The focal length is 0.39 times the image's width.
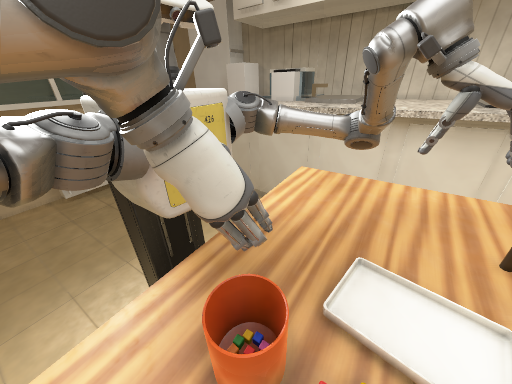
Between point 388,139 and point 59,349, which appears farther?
point 388,139

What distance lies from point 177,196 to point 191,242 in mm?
400

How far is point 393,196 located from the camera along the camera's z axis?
684 millimetres

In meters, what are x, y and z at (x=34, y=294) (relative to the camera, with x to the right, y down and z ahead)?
(-1.362, 0.630, 1.307)

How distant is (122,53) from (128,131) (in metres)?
0.085

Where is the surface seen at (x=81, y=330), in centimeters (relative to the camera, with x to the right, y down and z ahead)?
(-90.8, 72.1, 110.6)

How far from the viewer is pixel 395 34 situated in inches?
13.20

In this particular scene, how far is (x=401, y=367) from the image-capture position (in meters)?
0.273

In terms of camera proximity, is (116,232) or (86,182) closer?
(86,182)

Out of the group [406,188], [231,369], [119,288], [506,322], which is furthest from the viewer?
[119,288]

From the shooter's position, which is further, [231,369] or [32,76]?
[231,369]

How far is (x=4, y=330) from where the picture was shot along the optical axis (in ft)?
3.669

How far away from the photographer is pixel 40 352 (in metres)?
1.020

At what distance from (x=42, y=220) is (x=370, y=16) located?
3.440m

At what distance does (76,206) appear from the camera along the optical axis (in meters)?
2.247

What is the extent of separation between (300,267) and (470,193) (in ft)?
5.014

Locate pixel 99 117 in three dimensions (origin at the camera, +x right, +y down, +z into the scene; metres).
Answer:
(-0.265, -0.126, 0.360)

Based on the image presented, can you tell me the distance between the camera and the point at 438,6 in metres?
0.313

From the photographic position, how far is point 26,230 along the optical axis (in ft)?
6.221

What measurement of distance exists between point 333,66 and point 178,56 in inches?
90.99

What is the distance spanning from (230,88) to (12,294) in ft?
7.679

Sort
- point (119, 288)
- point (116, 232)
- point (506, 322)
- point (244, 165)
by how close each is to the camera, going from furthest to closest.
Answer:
point (244, 165)
point (116, 232)
point (119, 288)
point (506, 322)

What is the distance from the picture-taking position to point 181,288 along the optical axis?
1.322 feet
